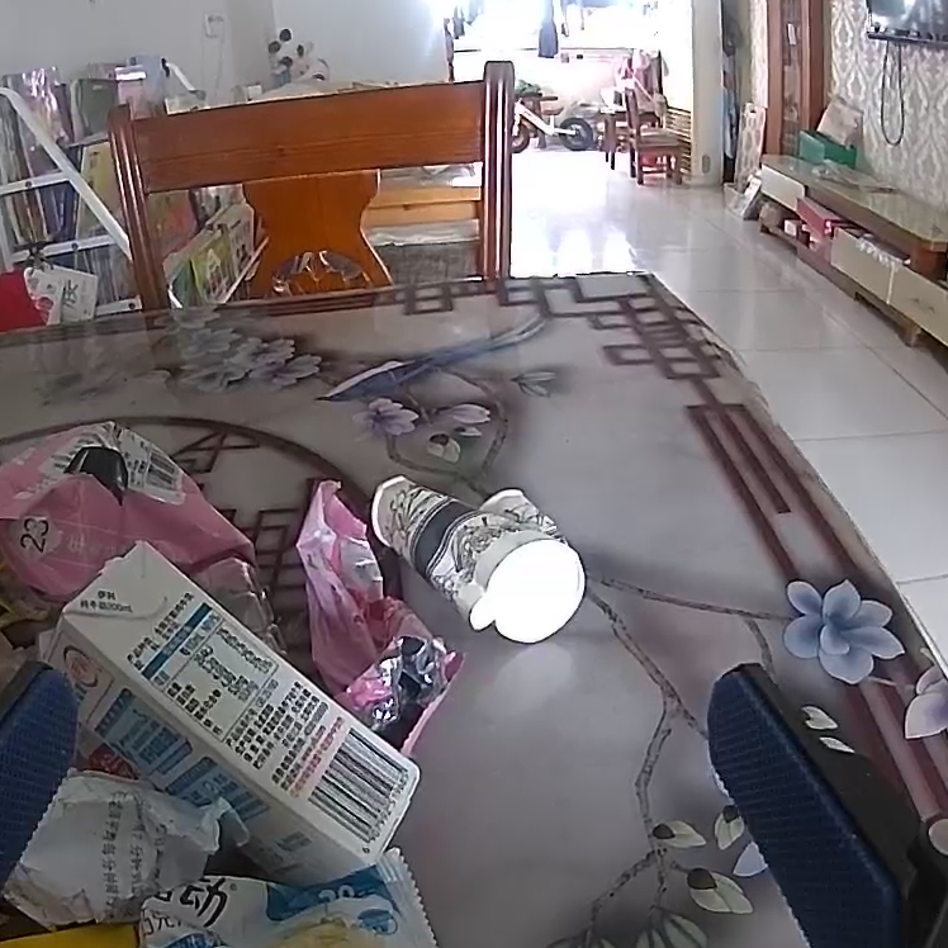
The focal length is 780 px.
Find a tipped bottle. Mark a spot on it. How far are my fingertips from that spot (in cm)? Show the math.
Where the fingertips would meet: pixel (400, 672), depth ≈ 12.9 cm
Tipped bottle: pixel (483, 554), depth ≈ 30.0 cm
Ahead = object depth - fingertip depth = 30.0 - 12.9 = 17.1 cm
Right of the fingertips ≈ 3.4 cm
Down from the fingertips ≈ 0.1 cm
Total distance = sqrt(ahead^2 + right^2 + down^2) = sqrt(17.1^2 + 3.4^2 + 0.1^2) = 17.4 cm
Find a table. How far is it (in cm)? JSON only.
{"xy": [648, 871], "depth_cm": 21.9}
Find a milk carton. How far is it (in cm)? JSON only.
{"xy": [242, 719], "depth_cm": 20.3}
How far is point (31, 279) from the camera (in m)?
1.081
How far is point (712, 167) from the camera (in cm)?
447.9
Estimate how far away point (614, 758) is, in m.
0.262
